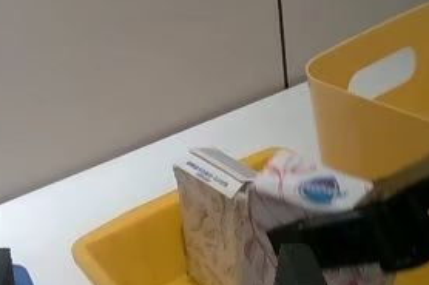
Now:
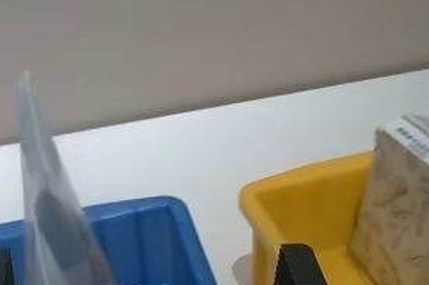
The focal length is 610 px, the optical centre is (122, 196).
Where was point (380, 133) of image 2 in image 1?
[175, 169]
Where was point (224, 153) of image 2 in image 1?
[76, 216]
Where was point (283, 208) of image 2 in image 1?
[114, 254]
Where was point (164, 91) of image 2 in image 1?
[14, 173]
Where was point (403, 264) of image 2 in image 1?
[224, 277]
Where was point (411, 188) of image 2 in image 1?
[209, 210]
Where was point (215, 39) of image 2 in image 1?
[48, 117]
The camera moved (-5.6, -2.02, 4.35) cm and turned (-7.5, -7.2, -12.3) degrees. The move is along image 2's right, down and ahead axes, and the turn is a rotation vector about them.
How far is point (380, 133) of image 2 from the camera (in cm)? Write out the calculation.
In image 1: (175, 169)
Lens distortion: small
Without the rotation = (175, 169) rotated by (7.5, 7.2, 12.3) degrees = (268, 108)
Shift in x = 268 − 380 = -112 px
Pixels from centre = 268 − 122 = 146 px
Depth = (focal length × move right − pixels from centre × move ahead) ÷ shift = (610 × (-5.6) − 146 × 4.35) ÷ (-112) = (-3416 − 635.1) ÷ (-112) = -4051.1 ÷ (-112) = 36.2 cm
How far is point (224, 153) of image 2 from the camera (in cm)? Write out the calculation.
In image 1: (76, 216)
Lens distortion: small
Without the rotation = (76, 216) rotated by (7.5, 7.2, 12.3) degrees = (158, 134)
Shift in x = 158 − 224 = -66 px
Pixels from centre = 158 − 122 = 36 px
Depth = (focal length × move right − pixels from centre × move ahead) ÷ shift = (610 × (-5.6) − 36 × 4.35) ÷ (-66) = (-3416 − 156.6) ÷ (-66) = -3572.6 ÷ (-66) = 54.1 cm
